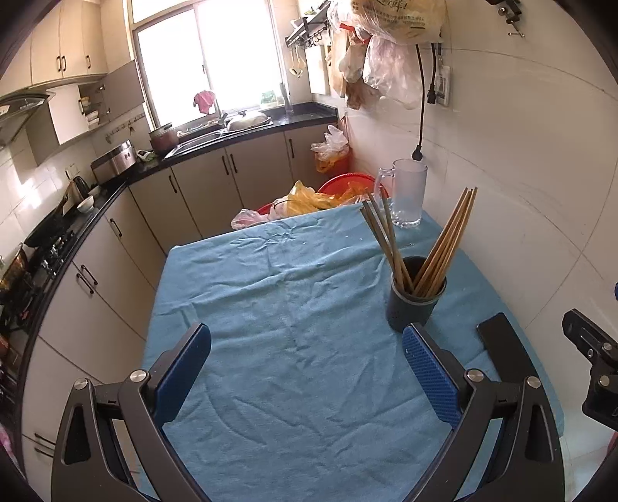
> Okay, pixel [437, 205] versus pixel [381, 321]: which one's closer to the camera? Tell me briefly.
Looks like pixel [381, 321].
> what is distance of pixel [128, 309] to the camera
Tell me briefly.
Maybe 101.8 centimeters.
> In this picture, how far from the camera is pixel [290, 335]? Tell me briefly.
The camera is 37.7 centimeters from pixel [290, 335].
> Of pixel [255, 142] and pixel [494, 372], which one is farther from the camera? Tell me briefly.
Pixel [255, 142] is further.
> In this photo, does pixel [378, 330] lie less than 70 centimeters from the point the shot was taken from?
Yes.
